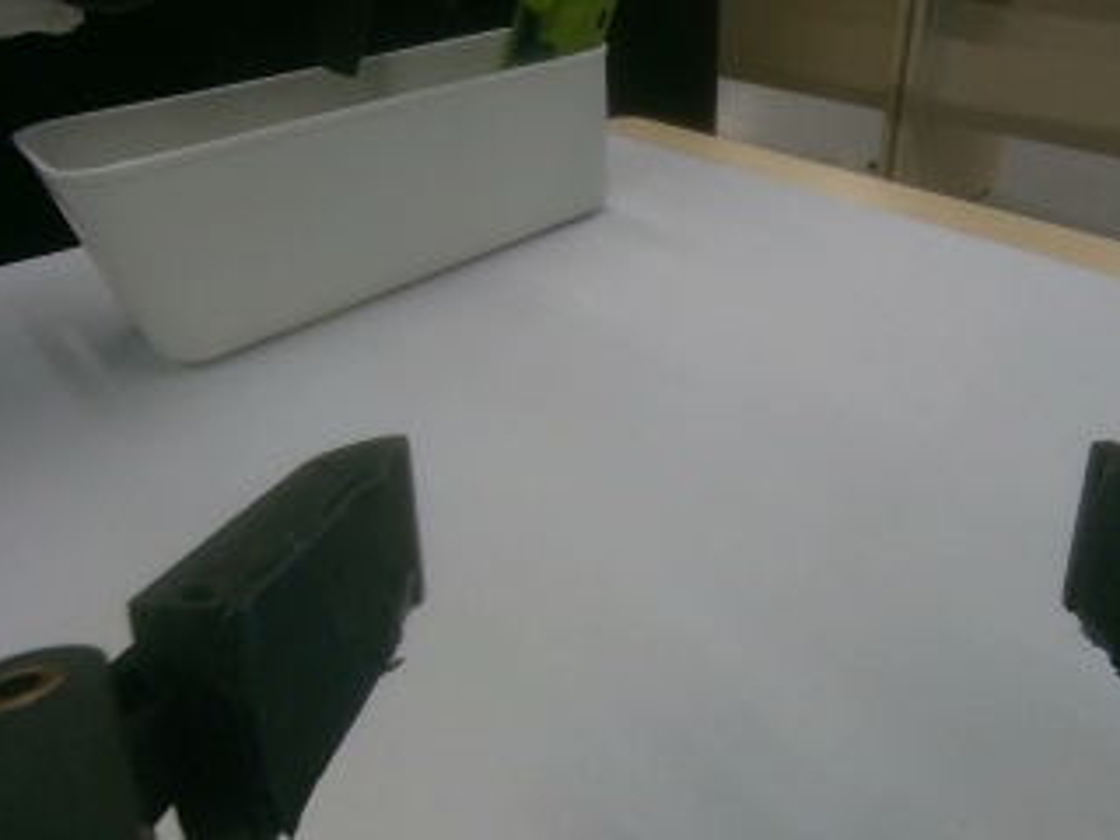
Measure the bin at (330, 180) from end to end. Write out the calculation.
Actual size: about 25.7 cm
Edges: (90, 249), (604, 143)
Size in the image = sqrt((604 - 90)^2 + (249 - 143)^2) = 525 px
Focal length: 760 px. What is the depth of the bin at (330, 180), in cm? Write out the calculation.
Distance from the camera = focal length * actual size / size in the image = 760 * 25.7 / 525 = 37.2 cm
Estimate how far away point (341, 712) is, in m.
0.072
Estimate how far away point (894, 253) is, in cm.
42.3
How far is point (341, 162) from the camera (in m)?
0.347
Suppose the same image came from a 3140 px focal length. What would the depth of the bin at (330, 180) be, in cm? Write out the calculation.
Distance from the camera = focal length * actual size / size in the image = 3140 * 25.7 / 525 = 153.7 cm
